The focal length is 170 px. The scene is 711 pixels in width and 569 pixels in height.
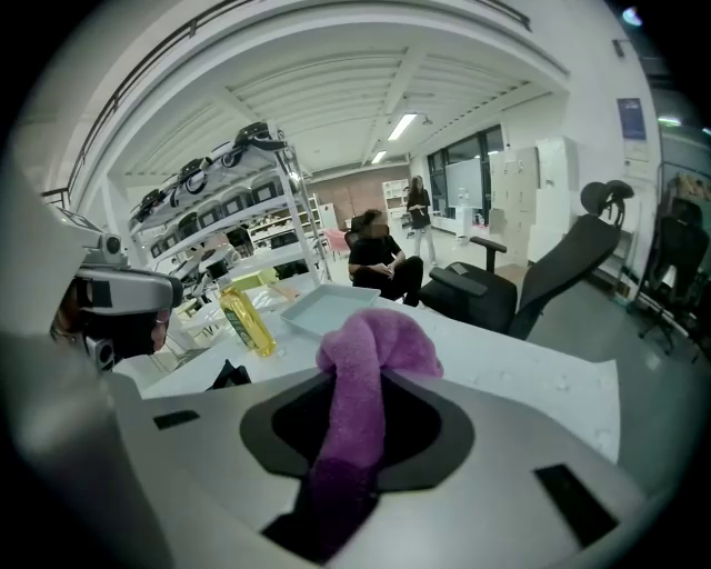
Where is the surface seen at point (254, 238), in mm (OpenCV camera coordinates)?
(-4211, -1912, 5945)

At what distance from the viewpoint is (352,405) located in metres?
0.076

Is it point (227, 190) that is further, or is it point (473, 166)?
point (473, 166)

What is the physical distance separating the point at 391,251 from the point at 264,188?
4.170 ft

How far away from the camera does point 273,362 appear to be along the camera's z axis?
0.288 meters

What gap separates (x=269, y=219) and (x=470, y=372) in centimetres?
731.9

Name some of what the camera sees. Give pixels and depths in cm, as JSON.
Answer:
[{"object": "bunched cloth", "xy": [376, 340], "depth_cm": 10.1}]

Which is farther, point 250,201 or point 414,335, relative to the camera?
point 250,201

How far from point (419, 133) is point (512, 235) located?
345.3 centimetres

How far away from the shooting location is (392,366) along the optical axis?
0.101 metres

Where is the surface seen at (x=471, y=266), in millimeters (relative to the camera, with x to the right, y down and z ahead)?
(748, -134, 1006)

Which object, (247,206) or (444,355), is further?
(247,206)

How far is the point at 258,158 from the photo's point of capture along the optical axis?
41.42 inches

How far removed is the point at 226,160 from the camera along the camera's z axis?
77.4 centimetres

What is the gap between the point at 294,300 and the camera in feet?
1.411

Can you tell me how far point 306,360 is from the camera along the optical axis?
28.1cm

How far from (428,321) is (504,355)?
0.140 meters

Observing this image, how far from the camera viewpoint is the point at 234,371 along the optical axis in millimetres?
161
